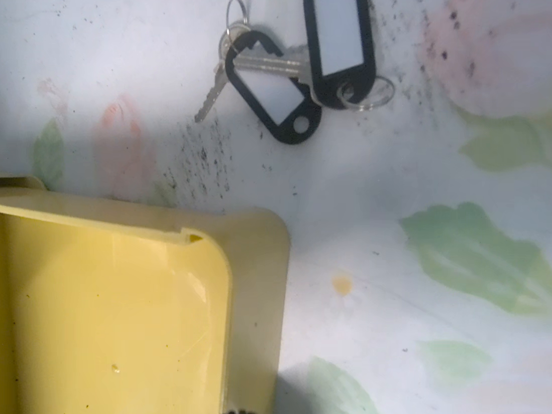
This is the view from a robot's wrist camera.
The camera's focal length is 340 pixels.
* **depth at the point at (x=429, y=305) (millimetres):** 133
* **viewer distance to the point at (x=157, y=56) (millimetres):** 164
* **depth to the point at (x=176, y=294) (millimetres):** 167
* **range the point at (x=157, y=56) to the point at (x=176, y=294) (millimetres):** 111
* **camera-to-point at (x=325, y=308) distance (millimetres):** 147
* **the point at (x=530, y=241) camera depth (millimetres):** 121
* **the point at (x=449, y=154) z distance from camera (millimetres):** 127
